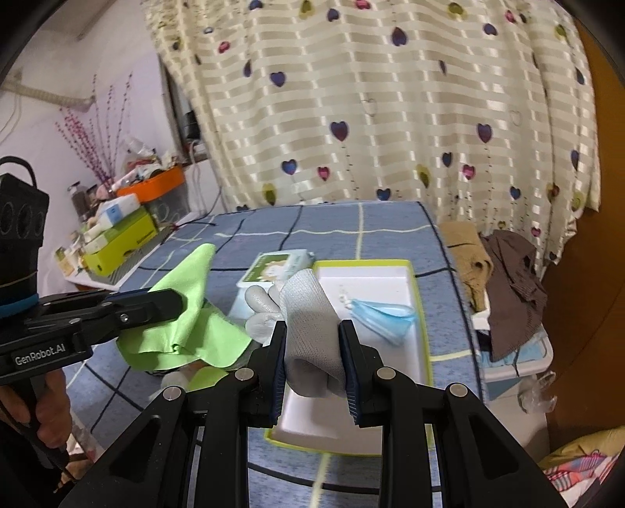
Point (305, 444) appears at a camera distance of 19 cm.
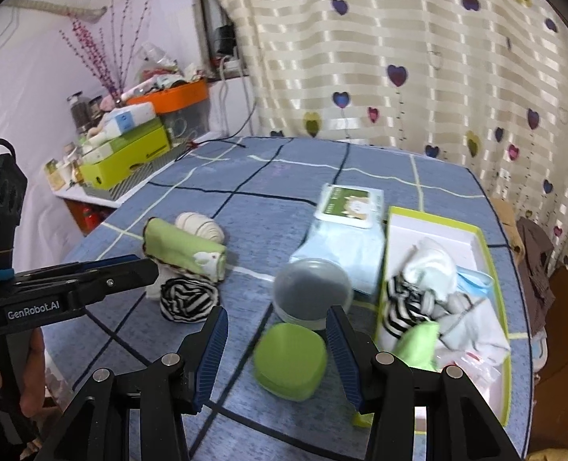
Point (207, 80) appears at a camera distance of 73 cm.
